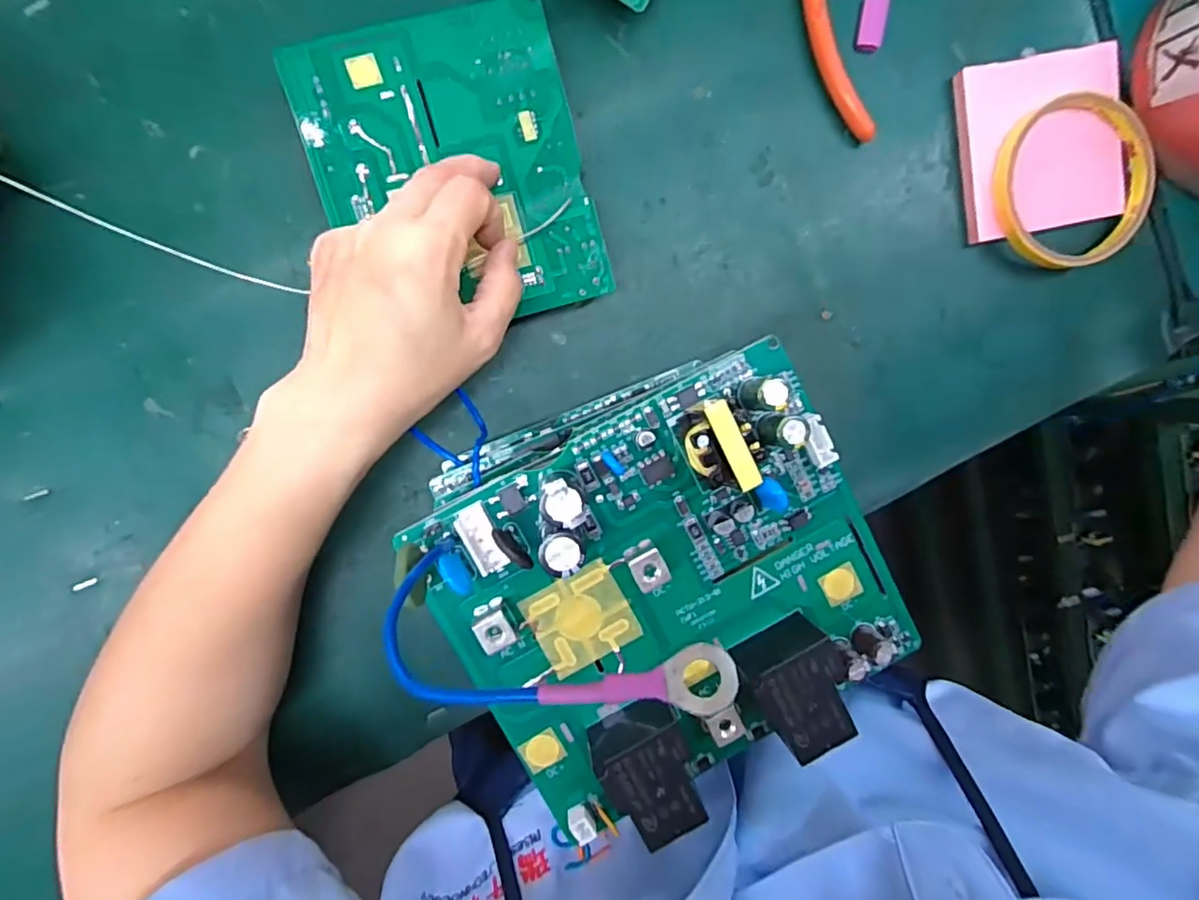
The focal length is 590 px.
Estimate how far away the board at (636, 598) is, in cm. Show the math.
Opposite edges: (477, 690), (851, 489)
Actual size ≈ 12.4 cm
Size in the image = √((851 - 477)² + (690 - 489)²) = 425 px
Distance = focal length × actual size / size in the image = 590 × 12.4 / 425 = 17.2 cm
